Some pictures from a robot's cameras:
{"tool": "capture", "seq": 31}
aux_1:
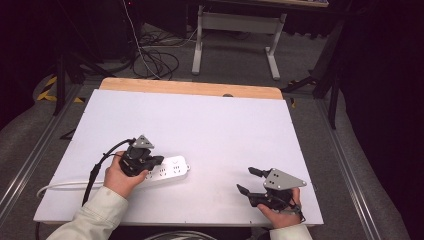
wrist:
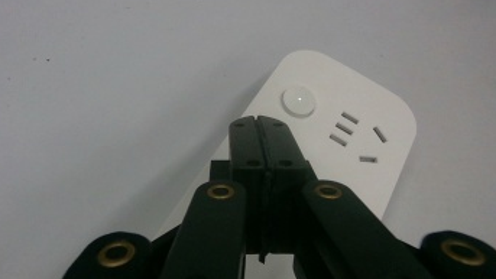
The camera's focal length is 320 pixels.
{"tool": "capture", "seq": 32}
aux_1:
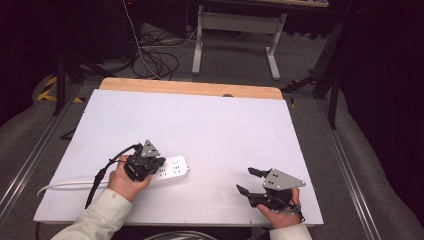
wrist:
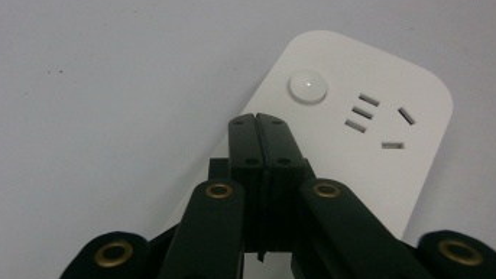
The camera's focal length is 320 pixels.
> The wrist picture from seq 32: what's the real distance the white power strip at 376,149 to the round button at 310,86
The estimated distance from the round button at 310,86 to the white power strip at 376,149 is 3.5cm.
